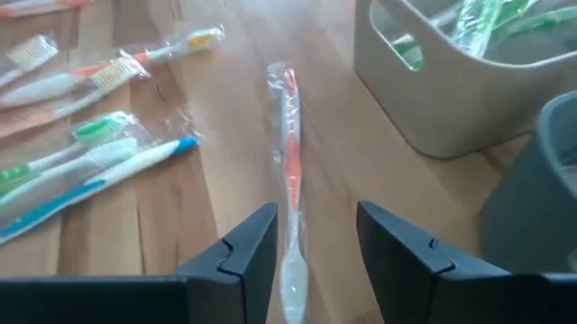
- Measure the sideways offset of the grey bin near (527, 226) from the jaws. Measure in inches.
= 3.3 right
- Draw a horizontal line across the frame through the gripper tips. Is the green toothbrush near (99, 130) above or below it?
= above
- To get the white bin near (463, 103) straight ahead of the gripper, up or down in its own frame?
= up
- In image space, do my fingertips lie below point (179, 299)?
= no
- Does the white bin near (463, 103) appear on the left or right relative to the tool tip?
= right
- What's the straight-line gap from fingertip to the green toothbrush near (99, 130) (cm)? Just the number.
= 16.4
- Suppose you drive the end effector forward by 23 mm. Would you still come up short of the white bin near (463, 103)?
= yes
